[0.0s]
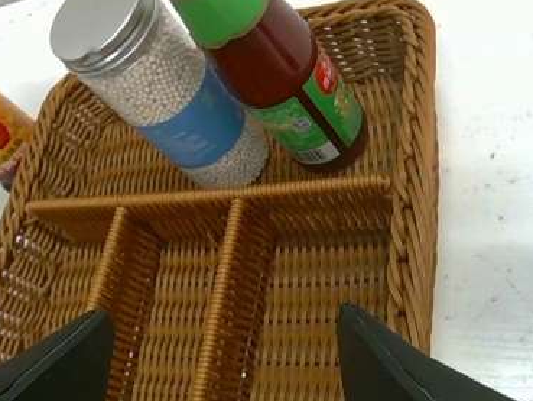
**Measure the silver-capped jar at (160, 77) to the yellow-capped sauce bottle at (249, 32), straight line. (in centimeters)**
5.7

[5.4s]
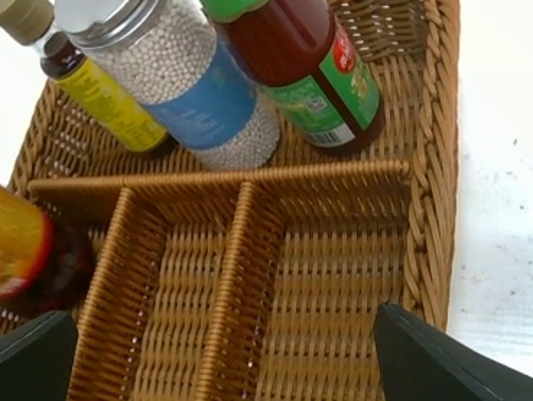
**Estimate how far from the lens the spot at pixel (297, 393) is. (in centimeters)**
29.4

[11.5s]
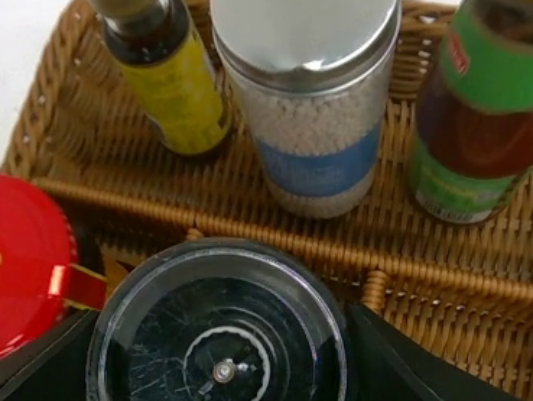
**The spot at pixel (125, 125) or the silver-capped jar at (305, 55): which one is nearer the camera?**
silver-capped jar at (305, 55)

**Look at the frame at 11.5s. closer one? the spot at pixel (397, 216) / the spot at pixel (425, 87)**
spot at pixel (425, 87)

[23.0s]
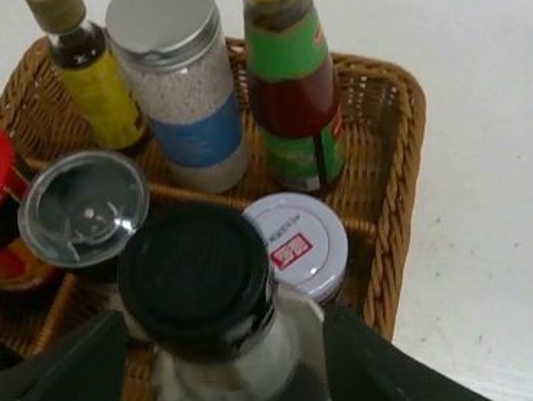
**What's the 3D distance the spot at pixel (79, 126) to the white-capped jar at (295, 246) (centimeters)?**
25.4

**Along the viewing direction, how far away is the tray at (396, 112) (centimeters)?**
38.8

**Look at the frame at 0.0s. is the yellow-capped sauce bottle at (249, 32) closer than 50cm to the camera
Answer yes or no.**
Yes.

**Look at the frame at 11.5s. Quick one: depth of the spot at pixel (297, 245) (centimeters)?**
24.8

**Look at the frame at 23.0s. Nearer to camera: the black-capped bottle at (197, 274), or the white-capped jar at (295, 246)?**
black-capped bottle

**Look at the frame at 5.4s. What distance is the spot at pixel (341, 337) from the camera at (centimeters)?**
29.9

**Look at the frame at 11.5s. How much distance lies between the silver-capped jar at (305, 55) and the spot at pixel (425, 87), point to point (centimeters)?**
6.1

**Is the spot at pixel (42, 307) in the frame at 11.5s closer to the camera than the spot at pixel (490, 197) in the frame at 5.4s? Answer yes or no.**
Yes.

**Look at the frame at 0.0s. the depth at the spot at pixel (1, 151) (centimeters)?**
43.4

